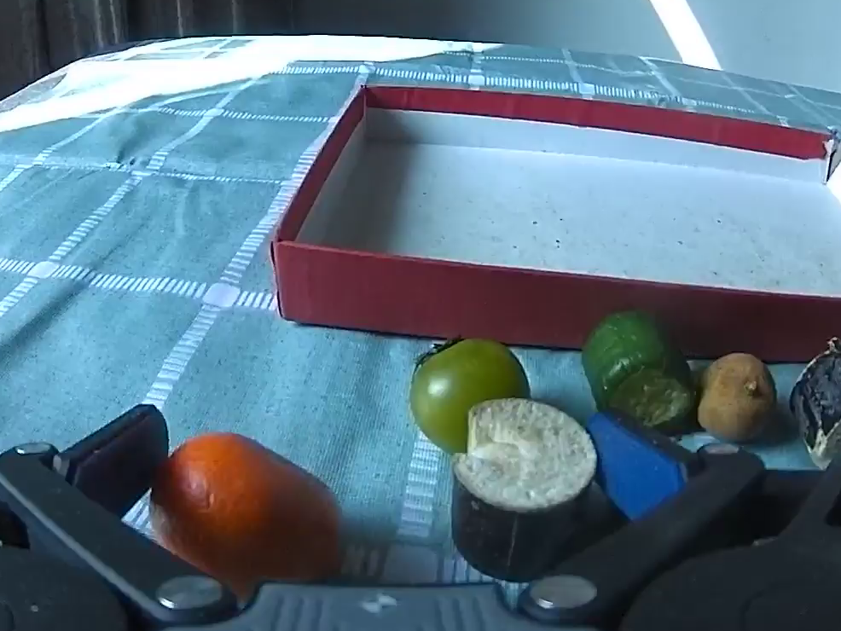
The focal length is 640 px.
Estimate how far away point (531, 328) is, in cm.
21.1
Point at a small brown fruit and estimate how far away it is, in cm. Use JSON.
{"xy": [734, 387], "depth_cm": 16.9}
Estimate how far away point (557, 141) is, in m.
0.361
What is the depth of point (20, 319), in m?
0.227
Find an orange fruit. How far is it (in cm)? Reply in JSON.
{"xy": [236, 511], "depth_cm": 12.0}
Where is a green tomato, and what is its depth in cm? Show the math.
Position in the image: (460, 376)
Edge pixels: (418, 425), (507, 349)
Apparent span = √((507 − 418)² + (425 − 349)²) = 117 px
Physical span ≈ 3.3 cm
Depth = focal length × physical span ÷ apparent span = 640 × 3.3 ÷ 117 = 18.1 cm
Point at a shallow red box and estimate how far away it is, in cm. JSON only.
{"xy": [512, 218], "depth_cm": 29.7}
